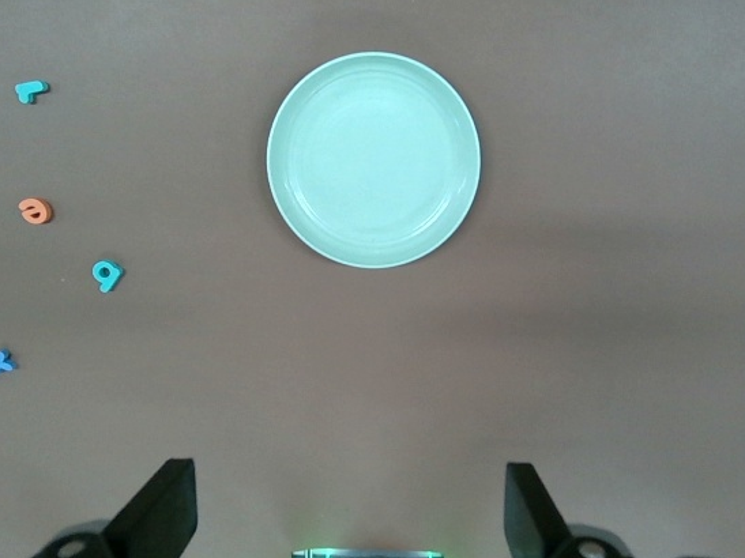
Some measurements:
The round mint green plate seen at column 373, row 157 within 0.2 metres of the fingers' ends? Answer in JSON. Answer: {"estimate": false}
